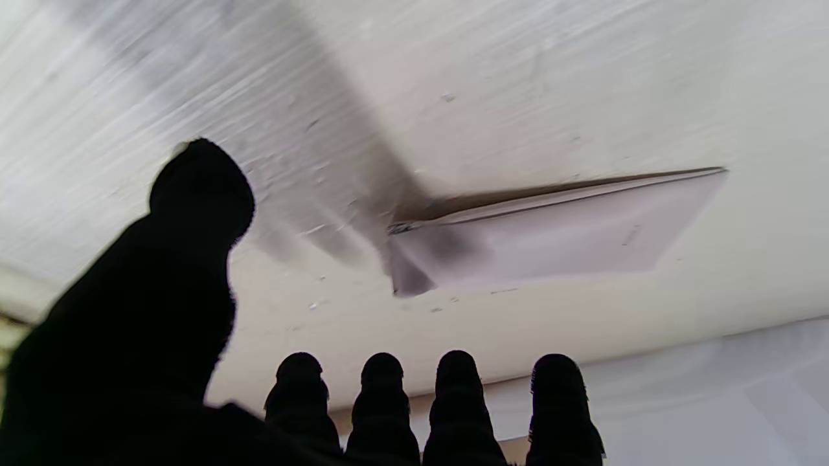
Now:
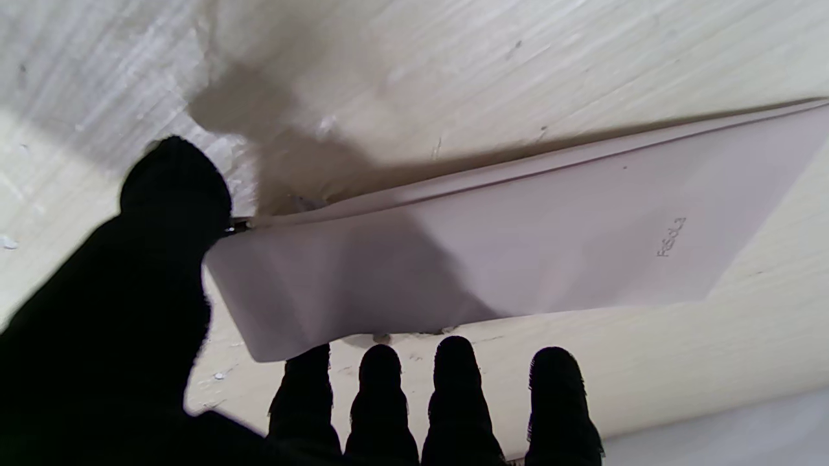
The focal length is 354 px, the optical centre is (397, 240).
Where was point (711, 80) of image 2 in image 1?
[671, 162]
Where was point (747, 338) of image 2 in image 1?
[671, 299]
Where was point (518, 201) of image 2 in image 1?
[561, 212]
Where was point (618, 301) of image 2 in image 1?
[600, 270]
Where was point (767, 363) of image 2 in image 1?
[682, 318]
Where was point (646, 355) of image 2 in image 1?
[607, 307]
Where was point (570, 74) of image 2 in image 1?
[604, 154]
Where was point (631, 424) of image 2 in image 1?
[586, 358]
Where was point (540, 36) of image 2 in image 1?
[594, 137]
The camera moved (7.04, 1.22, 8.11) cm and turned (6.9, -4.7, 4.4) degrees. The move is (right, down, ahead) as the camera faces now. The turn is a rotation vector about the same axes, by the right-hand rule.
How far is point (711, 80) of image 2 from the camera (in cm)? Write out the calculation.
Match in image 1: (671, 162)
Lens distortion: small
Without the rotation = (671, 162) rotated by (-6.9, 4.7, -4.4) degrees = (708, 179)
Shift in y = 179 − 80 = 99 px
Pixels from centre = 179 − 240 = -61 px
Depth = (focal length × move down − pixels from centre × move ahead) ÷ shift = (354 × 1.22 − (-61) × 8.11) ÷ 99 = (431.88 − (-494.71)) ÷ 99 = 926.59 ÷ 99 = 9.4 cm
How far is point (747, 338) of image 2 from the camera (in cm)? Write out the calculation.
Match in image 1: (671, 299)
Lens distortion: small
Without the rotation = (671, 299) rotated by (-6.9, 4.7, -4.4) degrees = (735, 325)
Shift in y = 325 − 338 = -13 px
Pixels from centre = 325 − 240 = 85 px
Depth = (focal length × move down − pixels from centre × move ahead) ÷ shift = (354 × 1.22 − 85 × 8.11) ÷ (-13) = (431.88 − 689.35) ÷ (-13) = -257.47 ÷ (-13) = 19.8 cm
